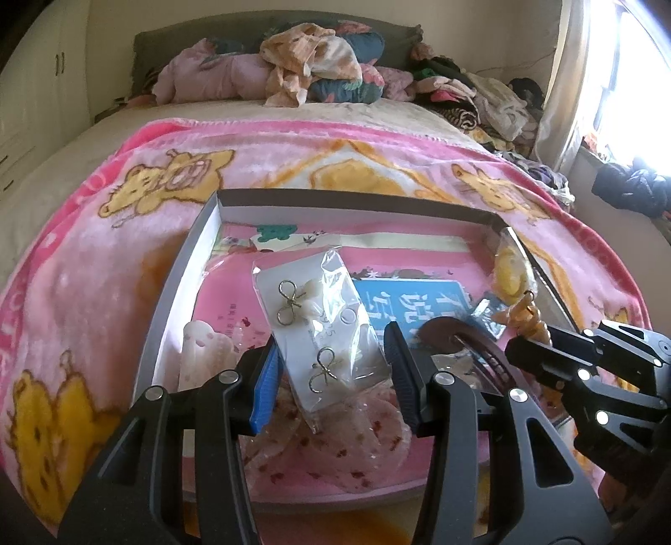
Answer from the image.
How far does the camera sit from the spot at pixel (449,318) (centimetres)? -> 16.8 cm
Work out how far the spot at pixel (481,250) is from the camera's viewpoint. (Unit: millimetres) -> 257 mm
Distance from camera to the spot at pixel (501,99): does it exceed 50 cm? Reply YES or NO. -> YES
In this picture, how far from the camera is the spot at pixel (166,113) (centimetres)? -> 74.7 cm
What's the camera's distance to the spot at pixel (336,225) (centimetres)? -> 24.1 cm
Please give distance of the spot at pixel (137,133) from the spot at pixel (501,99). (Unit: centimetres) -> 183.1 cm
